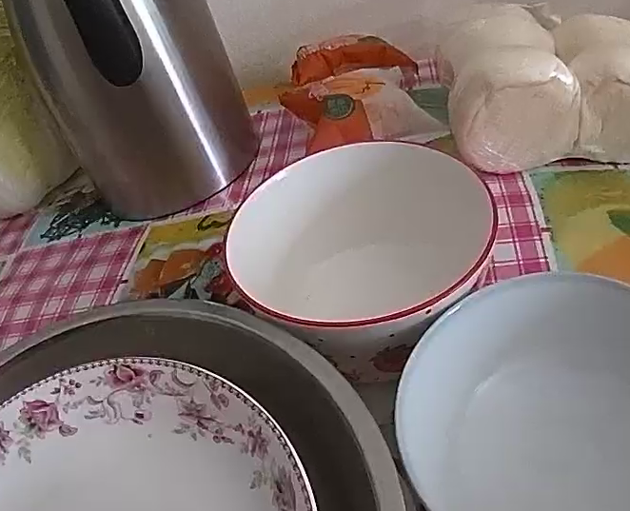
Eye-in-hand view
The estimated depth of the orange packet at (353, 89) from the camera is 37 centimetres.
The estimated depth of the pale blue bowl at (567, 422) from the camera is 19 centimetres.
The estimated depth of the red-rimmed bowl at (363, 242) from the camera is 30 centimetres.
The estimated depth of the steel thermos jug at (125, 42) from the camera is 28 centimetres.
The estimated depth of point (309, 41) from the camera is 52 centimetres.
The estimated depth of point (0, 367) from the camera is 24 centimetres.
